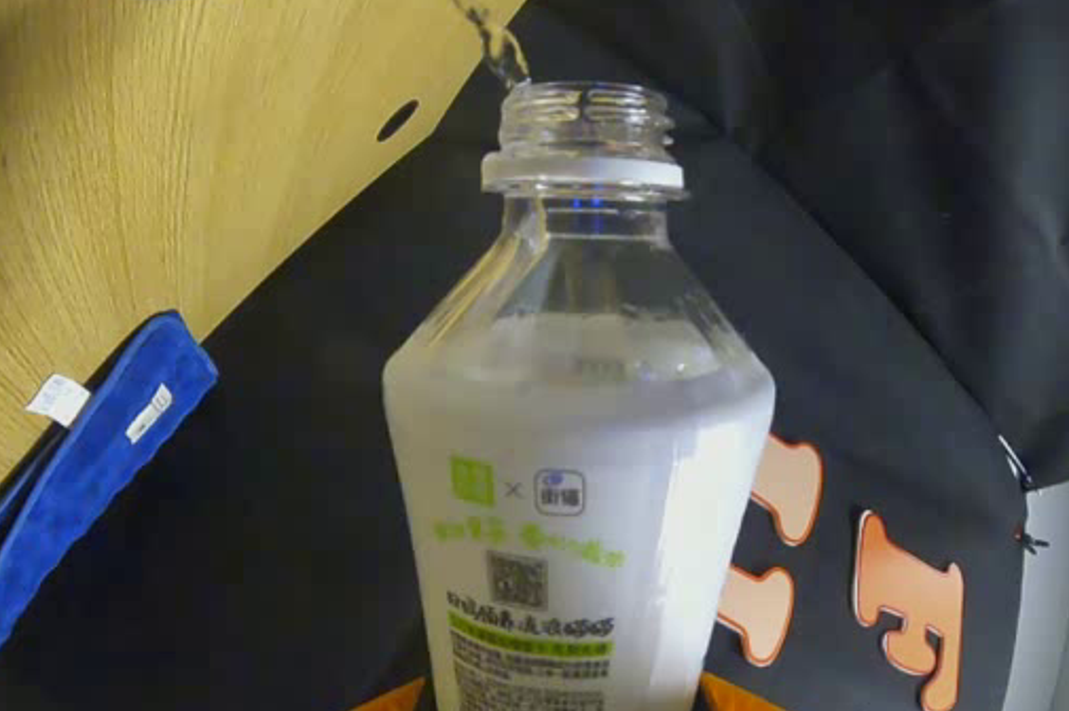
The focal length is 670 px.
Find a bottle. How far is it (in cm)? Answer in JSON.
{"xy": [581, 388], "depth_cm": 8.0}
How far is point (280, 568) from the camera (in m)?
0.476
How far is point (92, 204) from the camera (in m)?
0.229
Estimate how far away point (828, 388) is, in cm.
80.3
